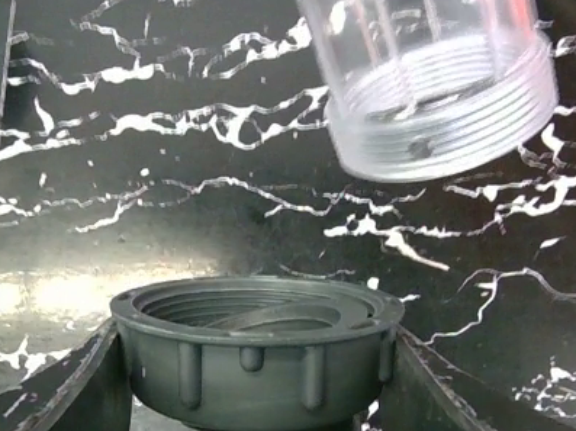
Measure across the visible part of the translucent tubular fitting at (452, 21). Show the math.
Physical size ≈ 5.0 cm
Edge pixels: (317, 56), (532, 1)
Apparent size = √((532 − 317)² + (56 − 1)²) = 222 px
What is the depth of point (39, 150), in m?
0.307
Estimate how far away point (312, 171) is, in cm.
30.4
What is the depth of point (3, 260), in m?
0.287
